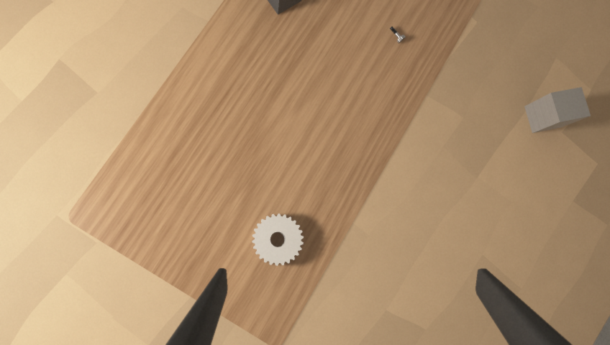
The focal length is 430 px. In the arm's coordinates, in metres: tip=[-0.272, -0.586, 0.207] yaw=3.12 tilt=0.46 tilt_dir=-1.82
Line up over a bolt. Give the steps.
Bolt: at (398, 34)
Going straight down, the gripper lands at: (294, 257)
Offset right in the picture ≈ 0.109 m
Offset up in the picture ≈ 0.232 m
Picture right, in the arm's axes = (cos(yaw), sin(yaw)) = (cos(3.12), sin(3.12)) = (-1.000, 0.022)
Picture up, in the arm's axes = (-sin(yaw), cos(yaw)) = (-0.022, -1.000)
Move = offset right × picture right + offset up × picture up = 0.109 × (-1.000, 0.022) + 0.232 × (-0.022, -1.000) = (-0.114, -0.230) m
New position = tip + move = (-0.272, -0.586) + (-0.114, -0.230) = (-0.386, -0.816) m
Length of the move = √((-0.114)² + (-0.230)²) = 0.257 m
Already lined up (within 0.02 m)? 0.257 ≥ 0.02, so no
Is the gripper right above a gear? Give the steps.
Gear: at (288, 233)
Going straight down, the gripper lands at: (294, 257)
Offset right in the picture ≈ -0.006 m
Offset up in the picture ≈ 0.022 m
Picture right, in the arm's axes = (cos(yaw), sin(yaw)) = (cos(3.12), sin(3.12)) = (-1.000, 0.022)
Picture up, in the arm's axes = (-sin(yaw), cos(yaw)) = (-0.022, -1.000)
Move = offset right × picture right + offset up × picture up = -0.006 × (-1.000, 0.022) + 0.022 × (-0.022, -1.000) = (0.006, -0.022) m
New position = tip + move = (-0.272, -0.586) + (0.006, -0.022) = (-0.266, -0.608) m
Length of the move = √(0.006² + (-0.022)²) = 0.023 m
Lined up (within 0.02 m)? 0.023 ≥ 0.02, so no
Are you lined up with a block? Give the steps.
Block: at (557, 110)
Going straight down, the gripper lands at: (294, 257)
Offset right in the picture ≈ 0.256 m
Offset up in the picture ≈ 0.143 m
Picture right, in the arm's axes = (cos(yaw), sin(yaw)) = (cos(3.12), sin(3.12)) = (-1.000, 0.022)
Picture up, in the arm's axes = (-sin(yaw), cos(yaw)) = (-0.022, -1.000)
Move = offset right × picture right + offset up × picture up = 0.256 × (-1.000, 0.022) + 0.143 × (-0.022, -1.000) = (-0.259, -0.137) m
New position = tip + move = (-0.272, -0.586) + (-0.259, -0.137) = (-0.531, -0.723) m
Length of the move = √((-0.259)² + (-0.137)²) = 0.293 m
Lined up (within 0.02 m)? 0.293 ≥ 0.02, so no
